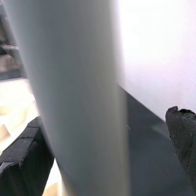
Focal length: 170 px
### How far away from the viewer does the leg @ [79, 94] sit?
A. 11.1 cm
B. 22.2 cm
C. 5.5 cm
C.

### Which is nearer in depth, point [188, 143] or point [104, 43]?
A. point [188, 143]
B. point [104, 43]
B.

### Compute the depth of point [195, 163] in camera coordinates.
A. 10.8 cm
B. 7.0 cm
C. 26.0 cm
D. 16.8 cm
B.

